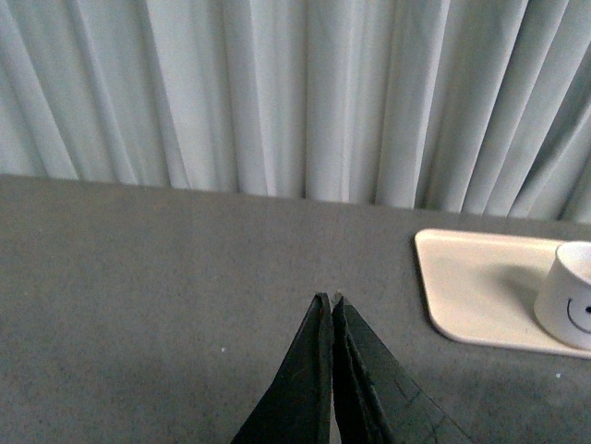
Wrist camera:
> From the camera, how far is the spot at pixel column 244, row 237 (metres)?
~0.596 metres
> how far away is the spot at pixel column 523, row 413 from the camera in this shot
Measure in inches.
~13.3 inches
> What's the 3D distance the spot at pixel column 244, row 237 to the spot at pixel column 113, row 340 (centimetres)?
~25.2 centimetres
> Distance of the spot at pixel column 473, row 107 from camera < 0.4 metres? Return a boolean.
false
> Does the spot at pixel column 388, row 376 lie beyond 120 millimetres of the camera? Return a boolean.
false
